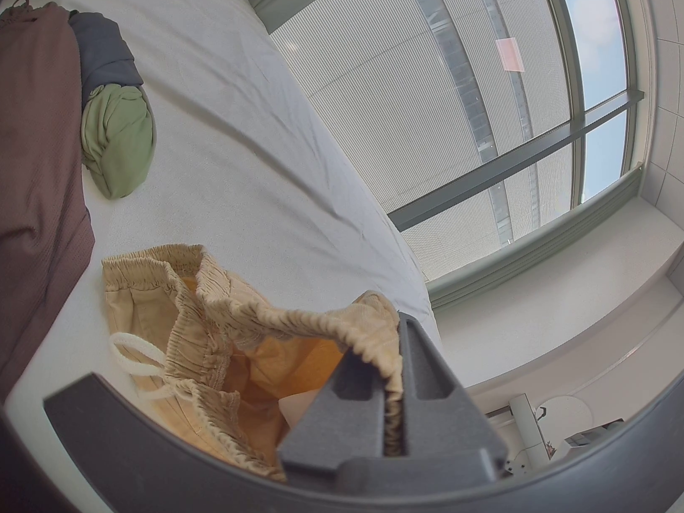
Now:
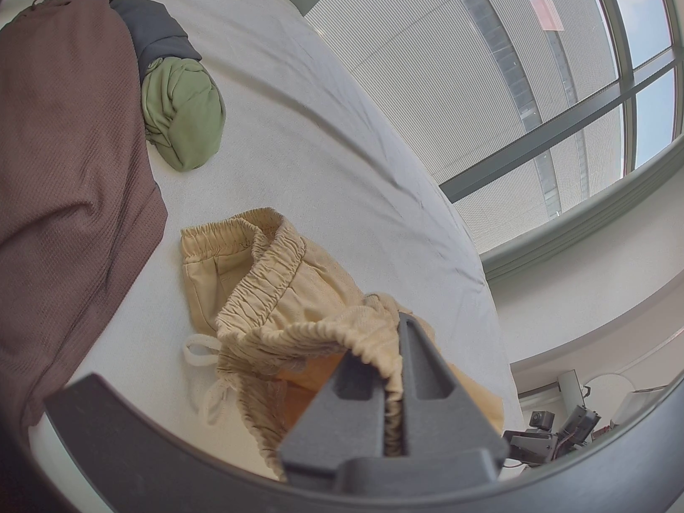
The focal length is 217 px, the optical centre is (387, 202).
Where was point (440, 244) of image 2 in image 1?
[379, 276]
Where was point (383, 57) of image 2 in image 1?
[343, 84]
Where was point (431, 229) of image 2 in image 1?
[370, 260]
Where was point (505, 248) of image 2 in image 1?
[453, 277]
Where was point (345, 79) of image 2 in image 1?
[299, 103]
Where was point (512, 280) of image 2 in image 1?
[458, 308]
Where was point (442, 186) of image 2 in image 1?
[391, 214]
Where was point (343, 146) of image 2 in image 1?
[280, 175]
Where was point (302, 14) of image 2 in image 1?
[268, 31]
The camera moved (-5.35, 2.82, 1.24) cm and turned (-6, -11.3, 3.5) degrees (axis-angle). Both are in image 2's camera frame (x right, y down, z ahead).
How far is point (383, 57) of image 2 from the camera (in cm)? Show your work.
Same point in image 1: (343, 84)
Lens distortion: too large to triangulate
Depth by eye ≈ 100.8 cm
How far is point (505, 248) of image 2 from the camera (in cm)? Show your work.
Same point in image 1: (453, 277)
Lens distortion: too large to triangulate
Depth by eye ≈ 161.5 cm
